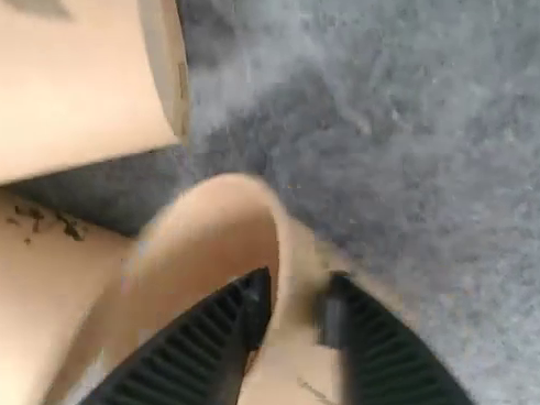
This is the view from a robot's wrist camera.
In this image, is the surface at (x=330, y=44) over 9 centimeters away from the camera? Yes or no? yes
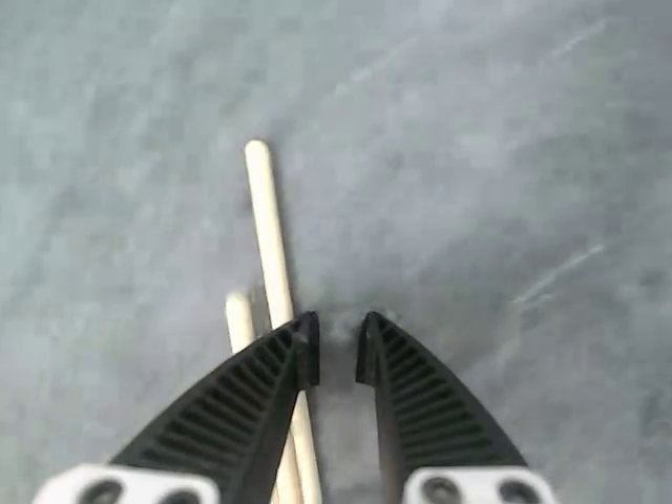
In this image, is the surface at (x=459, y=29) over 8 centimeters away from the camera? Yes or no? yes
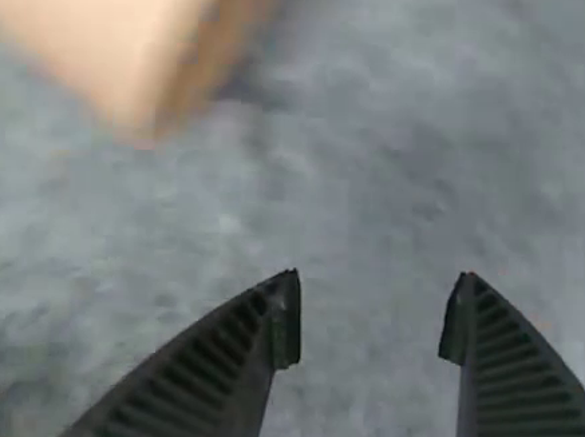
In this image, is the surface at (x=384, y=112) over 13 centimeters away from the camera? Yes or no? yes
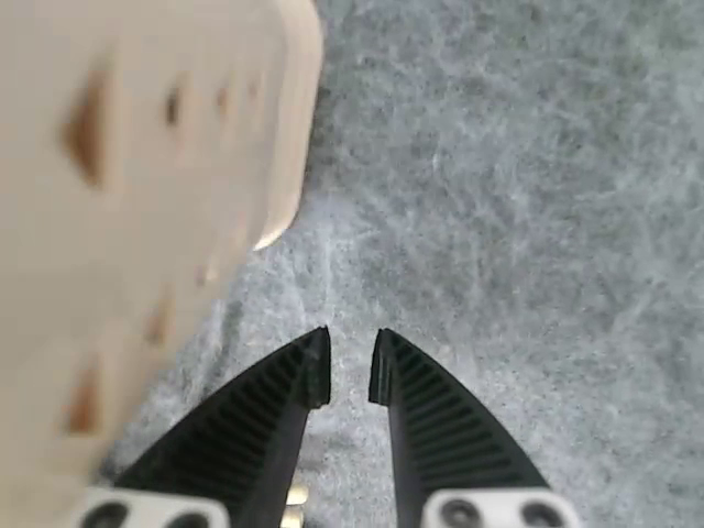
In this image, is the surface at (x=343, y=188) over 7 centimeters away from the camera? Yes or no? yes
